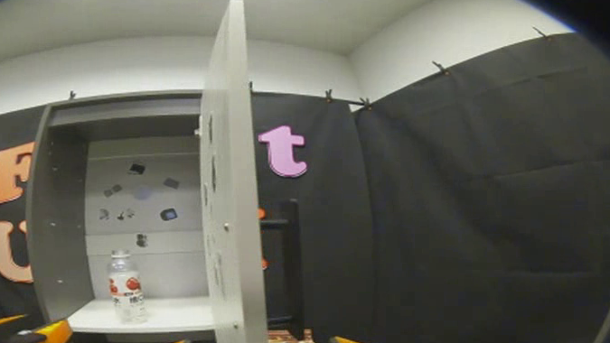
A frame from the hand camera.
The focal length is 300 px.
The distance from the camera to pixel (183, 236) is 775 millimeters.
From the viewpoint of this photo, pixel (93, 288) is 637 millimeters away.
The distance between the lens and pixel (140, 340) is 673 millimeters.
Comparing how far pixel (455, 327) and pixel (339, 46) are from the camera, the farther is pixel (339, 46).
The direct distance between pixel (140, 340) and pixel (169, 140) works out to 729 millimeters.
